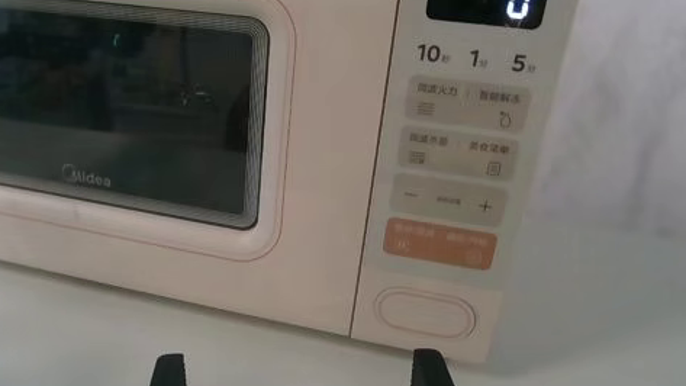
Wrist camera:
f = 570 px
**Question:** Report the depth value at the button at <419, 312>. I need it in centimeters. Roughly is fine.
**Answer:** 33 centimeters

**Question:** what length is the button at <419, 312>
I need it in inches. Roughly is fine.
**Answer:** 2 inches

